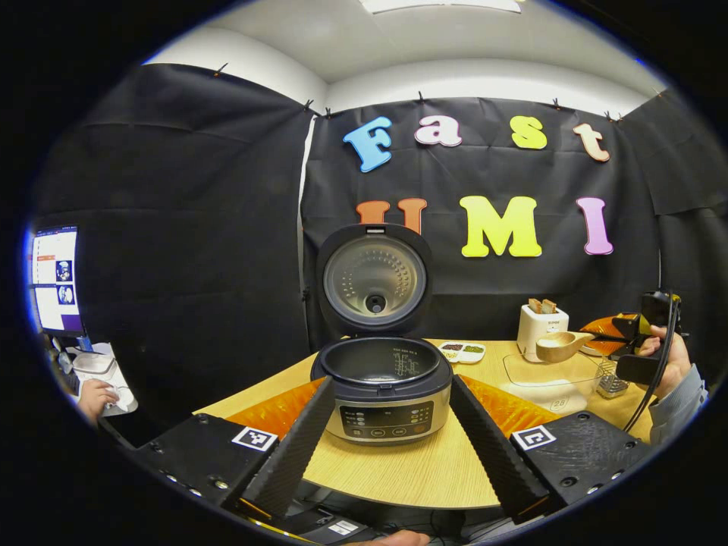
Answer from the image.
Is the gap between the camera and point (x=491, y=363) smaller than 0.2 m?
no
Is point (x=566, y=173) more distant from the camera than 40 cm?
yes
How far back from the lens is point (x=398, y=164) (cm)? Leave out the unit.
100.6
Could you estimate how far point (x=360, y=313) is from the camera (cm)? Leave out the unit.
47.9
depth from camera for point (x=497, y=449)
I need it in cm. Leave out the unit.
5.9
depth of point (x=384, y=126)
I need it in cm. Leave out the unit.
103.1
